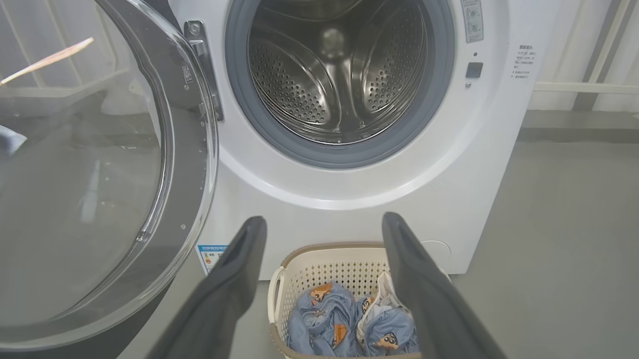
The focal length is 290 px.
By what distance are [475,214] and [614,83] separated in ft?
4.351

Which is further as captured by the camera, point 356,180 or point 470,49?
point 356,180

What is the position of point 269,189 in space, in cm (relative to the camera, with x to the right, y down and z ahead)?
(-8.8, 1.8, 52.4)

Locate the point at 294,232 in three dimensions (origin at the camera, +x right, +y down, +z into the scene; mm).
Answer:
(-48, 100, 571)

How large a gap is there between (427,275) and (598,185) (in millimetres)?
1273

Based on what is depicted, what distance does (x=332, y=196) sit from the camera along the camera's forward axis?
544 mm

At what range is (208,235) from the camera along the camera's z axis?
576 mm

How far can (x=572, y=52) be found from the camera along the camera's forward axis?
47.12 inches

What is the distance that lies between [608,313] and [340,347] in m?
0.560

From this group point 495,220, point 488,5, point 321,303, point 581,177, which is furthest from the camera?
point 581,177

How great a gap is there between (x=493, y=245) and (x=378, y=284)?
14.95 inches

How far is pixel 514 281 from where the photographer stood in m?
0.645

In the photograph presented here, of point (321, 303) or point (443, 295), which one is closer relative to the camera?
point (443, 295)

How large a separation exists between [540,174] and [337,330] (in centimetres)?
96.6

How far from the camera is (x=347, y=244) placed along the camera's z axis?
22.84 inches

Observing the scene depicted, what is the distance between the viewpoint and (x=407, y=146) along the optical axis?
49.2cm

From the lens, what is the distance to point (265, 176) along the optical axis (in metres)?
0.518

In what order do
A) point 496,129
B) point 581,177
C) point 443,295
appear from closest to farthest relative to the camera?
1. point 443,295
2. point 496,129
3. point 581,177

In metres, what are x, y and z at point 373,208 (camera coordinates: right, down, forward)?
(0.096, 0.052, 0.539)

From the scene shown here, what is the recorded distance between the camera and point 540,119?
4.210 feet

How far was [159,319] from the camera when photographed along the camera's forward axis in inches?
23.20

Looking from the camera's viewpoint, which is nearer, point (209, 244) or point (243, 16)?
point (243, 16)

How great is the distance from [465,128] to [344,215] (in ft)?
0.838
